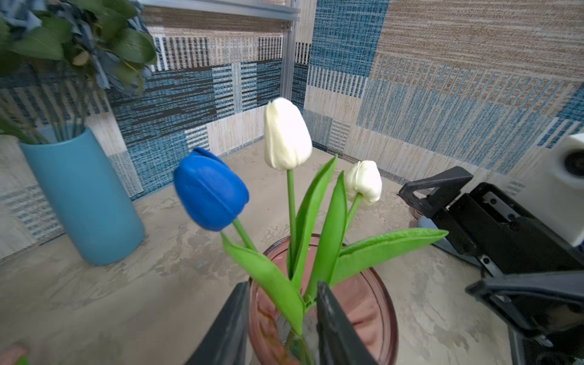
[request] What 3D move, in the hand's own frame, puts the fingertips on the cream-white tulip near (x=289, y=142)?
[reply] right 0.7 centimeters, up 4.8 centimeters and forward 6.2 centimeters
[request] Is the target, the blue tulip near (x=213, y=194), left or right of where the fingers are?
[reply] left
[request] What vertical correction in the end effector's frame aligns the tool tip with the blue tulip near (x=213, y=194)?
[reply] up 3.0 centimeters
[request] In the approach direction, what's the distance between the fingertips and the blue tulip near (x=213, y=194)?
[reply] 3.3 centimeters
